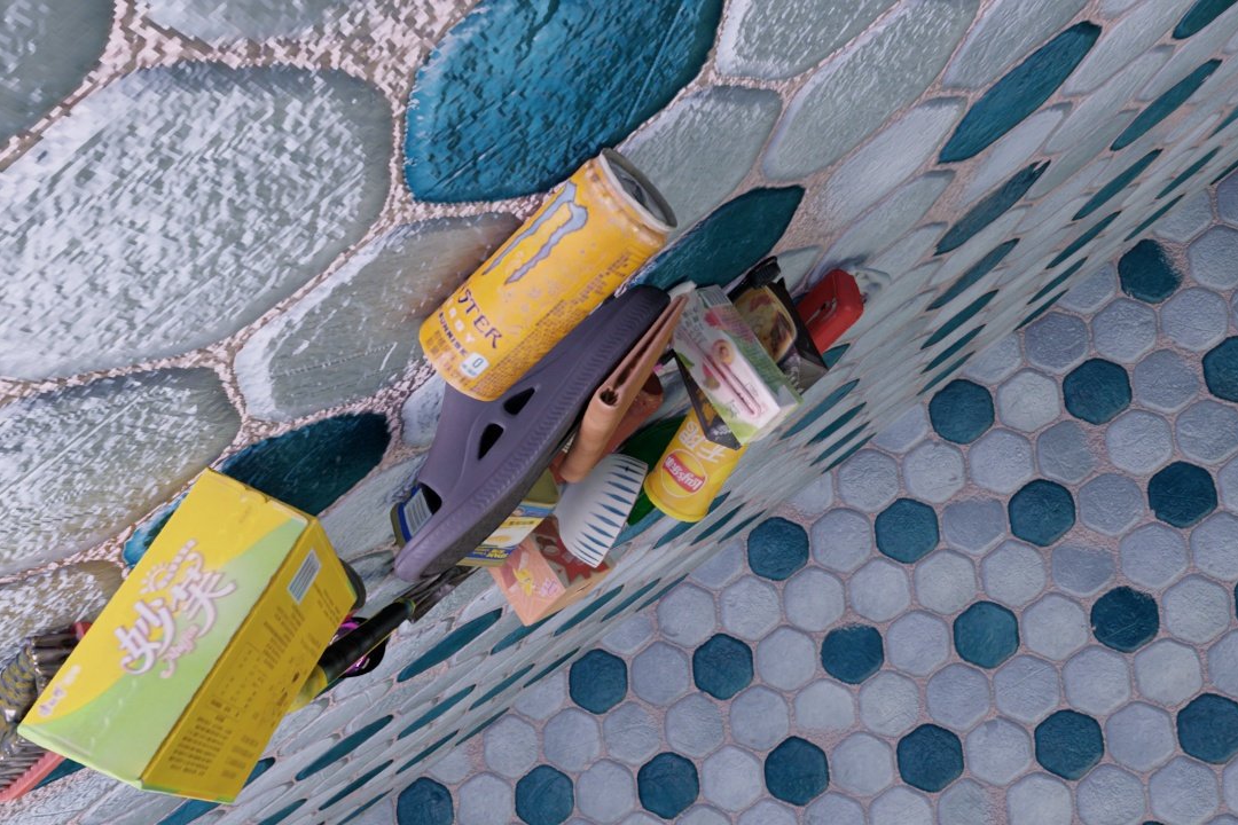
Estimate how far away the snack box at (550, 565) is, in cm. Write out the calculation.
Edge pixels: (527, 626), (607, 555)
True span ≈ 11.6 cm
Span in pixels = sqrt((607 - 527)^2 + (626 - 555)^2) = 107 px
Focal length ≈ 1050 px
Depth = focal length * true span / span in pixels = 1050 * 11.6 / 107 = 113.8 cm
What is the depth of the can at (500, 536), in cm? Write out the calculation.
Edge pixels: (393, 533), (559, 499)
True span ≈ 13.1 cm
Span in pixels = sqrt((559 - 393)^2 + (533 - 499)^2) = 169 px
Depth = focal length * true span / span in pixels = 1050 * 13.1 / 169 = 81.4 cm
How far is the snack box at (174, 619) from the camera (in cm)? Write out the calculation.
Edge pixels: (291, 506), (114, 779)
True span ≈ 19.4 cm
Span in pixels = sqrt((291 - 114)^2 + (779 - 506)^2) = 325 px
Depth = focal length * true span / span in pixels = 1050 * 19.4 / 325 = 62.7 cm
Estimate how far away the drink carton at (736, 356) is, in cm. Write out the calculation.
Edge pixels: (671, 294), (771, 430)
True span ≈ 13.4 cm
Span in pixels = sqrt((771 - 671)^2 + (430 - 294)^2) = 169 px
Depth = focal length * true span / span in pixels = 1050 * 13.4 / 169 = 83.3 cm
